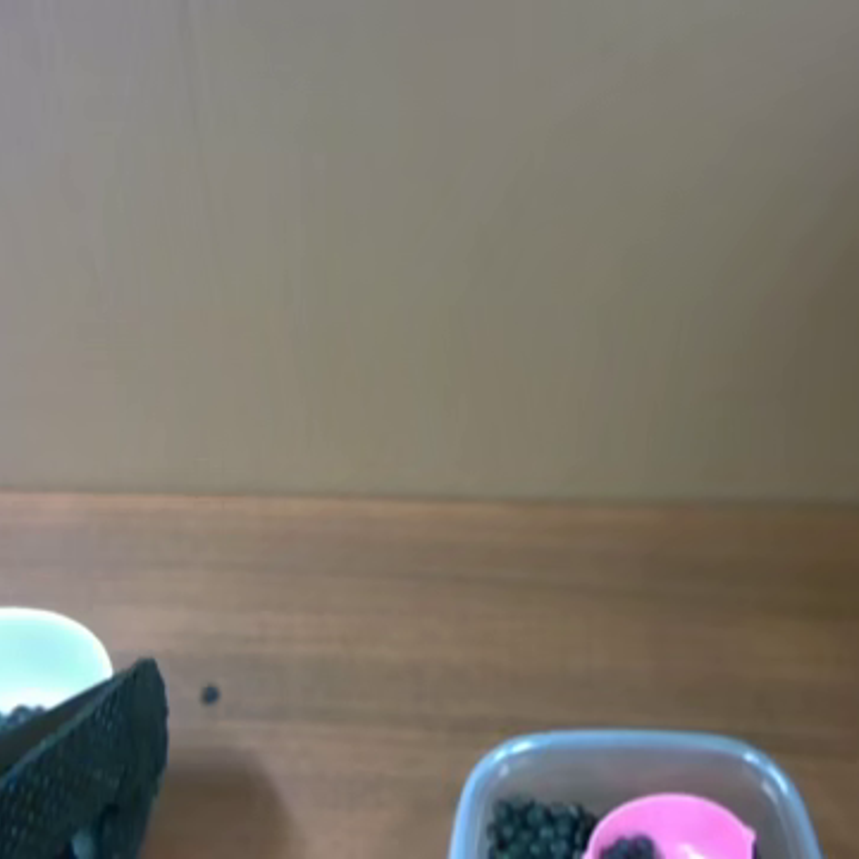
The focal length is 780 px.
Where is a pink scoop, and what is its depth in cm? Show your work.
Pixel: (690, 826)
Opposite edges: (597, 826), (745, 826)
Apparent size = 745 − 597 = 148 px
Actual size ≈ 7.0 cm
Depth = focal length × actual size ÷ apparent size = 780 × 7.0 ÷ 148 = 36.9 cm
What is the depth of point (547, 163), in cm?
53.1
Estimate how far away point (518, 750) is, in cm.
37.5
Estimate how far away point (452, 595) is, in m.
0.573
